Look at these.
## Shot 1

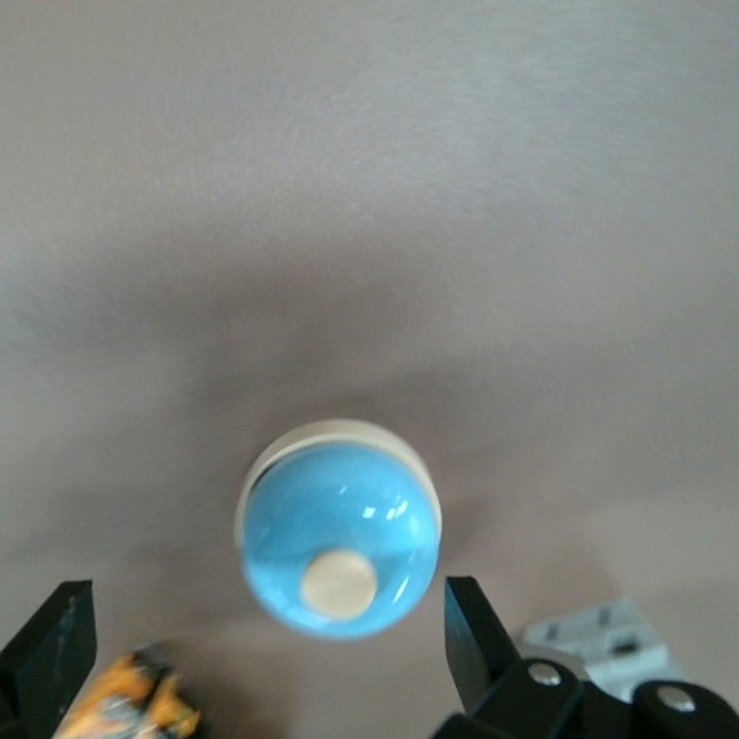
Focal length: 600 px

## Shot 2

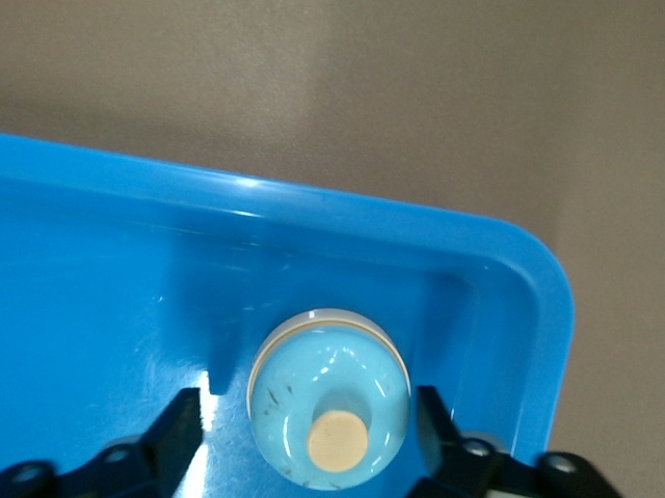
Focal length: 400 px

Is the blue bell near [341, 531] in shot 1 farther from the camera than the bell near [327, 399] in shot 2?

yes

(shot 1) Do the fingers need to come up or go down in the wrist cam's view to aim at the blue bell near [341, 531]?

up

